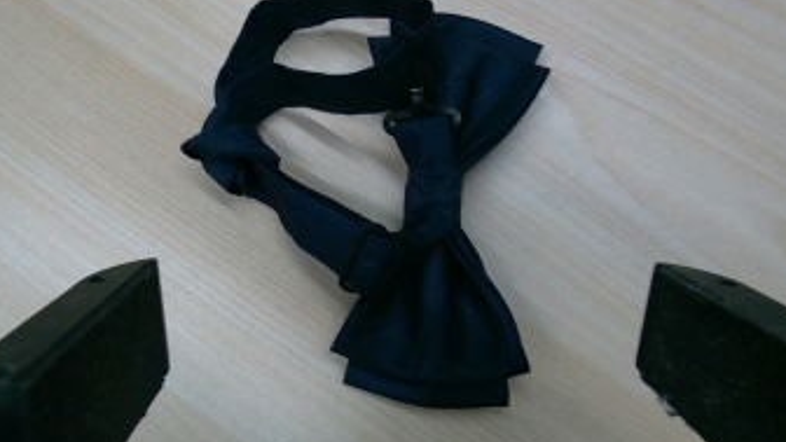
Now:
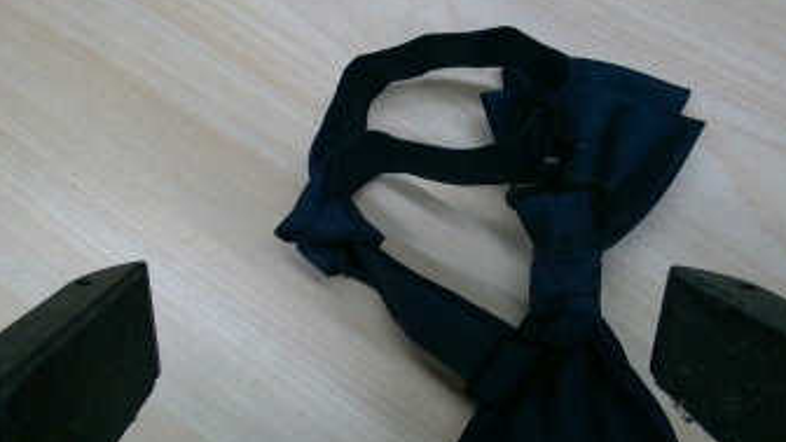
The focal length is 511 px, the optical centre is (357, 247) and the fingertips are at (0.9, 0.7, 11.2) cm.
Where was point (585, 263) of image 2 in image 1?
[445, 178]
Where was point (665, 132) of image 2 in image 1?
[519, 76]
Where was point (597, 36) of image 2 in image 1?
out of view
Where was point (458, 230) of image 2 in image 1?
[349, 160]
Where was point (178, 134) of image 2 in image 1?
[102, 69]
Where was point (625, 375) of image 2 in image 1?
[474, 272]
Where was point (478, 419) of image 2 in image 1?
[353, 313]
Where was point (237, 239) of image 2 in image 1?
[152, 165]
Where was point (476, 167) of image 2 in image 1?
[356, 95]
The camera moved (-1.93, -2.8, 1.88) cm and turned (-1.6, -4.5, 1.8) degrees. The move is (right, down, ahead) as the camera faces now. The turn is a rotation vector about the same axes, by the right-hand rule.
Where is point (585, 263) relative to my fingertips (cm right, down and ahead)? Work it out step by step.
Same point in image 1: (445, 178)
Lens distortion: small
Corrected for the turn = (445, 178) rotated by (1.6, 4.5, -1.8) degrees = (485, 159)
Shift in y = 159 − 263 = -104 px
Pixels from centre = 159 − 247 = -88 px
Depth = (focal length × move down − pixels from centre × move ahead) ÷ shift = (511 × (-2.8) − (-88) × 1.88) ÷ (-104) = (-1430.8 − (-165.44)) ÷ (-104) = -1265.36 ÷ (-104) = 12.2 cm
Right of the camera = (x − centre x) × depth ÷ focal length = (585 − 357) × 12.2 ÷ 511 = 5.4 cm
Down from the camera = (y − centre y) × depth ÷ focal length = (263 − 247) × 12.2 ÷ 511 = 0.4 cm
Offset = (right, down, depth) − fingertips = (5.4, 0.4, 12.2) − (0.9, 0.7, 11.2) = (4.5, -0.3, 1.0) cm
If I closed now, would that point be between the fingertips? maybe
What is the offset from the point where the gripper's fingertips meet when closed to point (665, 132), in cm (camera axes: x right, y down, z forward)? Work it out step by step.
Same point in image 1: (519, 76)
Lens distortion: small
Corrected for the turn = (519, 76) rotated by (1.6, 4.5, -1.8) degrees = (560, 49)
Shift in x = 560 − 665 = -105 px
Pixels from centre = 560 − 357 = 203 px
Depth = (focal length × move right − pixels from centre × move ahead) ÷ shift = (511 × (-1.93) − 203 × 1.88) ÷ (-105) = (-986.23 − 381.64) ÷ (-105) = -1367.87 ÷ (-105) = 13.0 cm
Right of the camera = (x − centre x) × depth ÷ focal length = (665 − 357) × 13.0 ÷ 511 = 7.8 cm
Down from the camera = (y − centre y) × depth ÷ focal length = (132 − 247) × 13.0 ÷ 511 = -2.9 cm
Offset = (right, down, depth) − fingertips = (7.8, -2.9, 13.0) − (0.9, 0.7, 11.2) = (6.9, -3.6, 1.8) cm
If I closed now, would that point be between the fingertips? no
